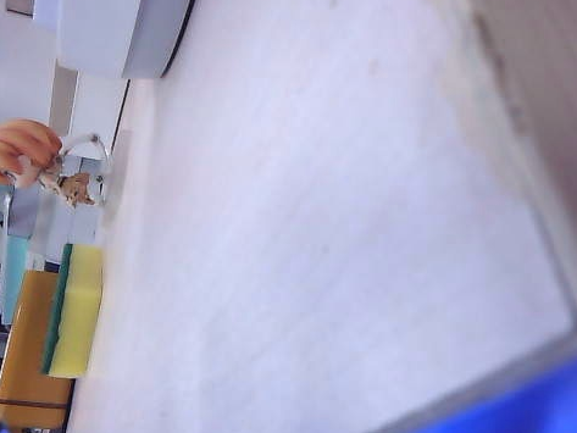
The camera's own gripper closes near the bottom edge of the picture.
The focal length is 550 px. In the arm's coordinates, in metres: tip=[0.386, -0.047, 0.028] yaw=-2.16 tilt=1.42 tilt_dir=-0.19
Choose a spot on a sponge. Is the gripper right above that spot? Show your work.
Sponge: at (79, 284)
Where the gripper would land: (232, 429)
Offset right in the image ≈ -0.306 m
Offset up in the image ≈ 0.162 m
Image right, in the arm's axes = (cos(yaw), sin(yaw)) = (cos(-2.16), sin(-2.16)) = (-0.556, -0.831)
Image up, in the arm's axes = (-sin(yaw), cos(yaw)) = (0.831, -0.556)
Move = offset right * image right + offset up * image up = -0.306 * (-0.556, -0.831) + 0.162 * (0.831, -0.556) = (0.305, 0.164) m
Target = tip + move = (0.386, -0.047) + (0.305, 0.164) = (0.691, 0.117) m
Length of the move = sqrt(0.305^2 + 0.164^2) = 0.346 m
Lined up (within 0.02 m)? 0.346 >= 0.02, so no
